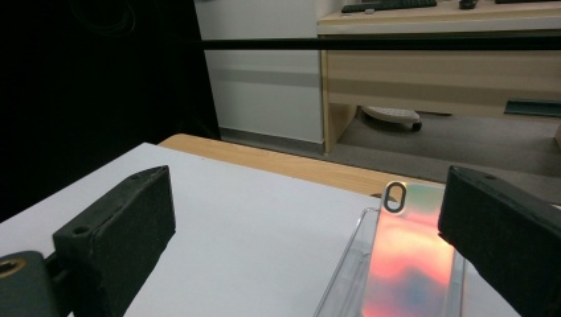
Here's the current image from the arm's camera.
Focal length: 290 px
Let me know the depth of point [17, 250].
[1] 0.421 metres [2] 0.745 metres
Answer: 1
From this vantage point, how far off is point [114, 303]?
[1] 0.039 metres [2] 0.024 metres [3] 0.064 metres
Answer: 3
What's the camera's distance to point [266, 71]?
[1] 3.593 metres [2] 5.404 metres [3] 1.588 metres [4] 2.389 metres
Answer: 3
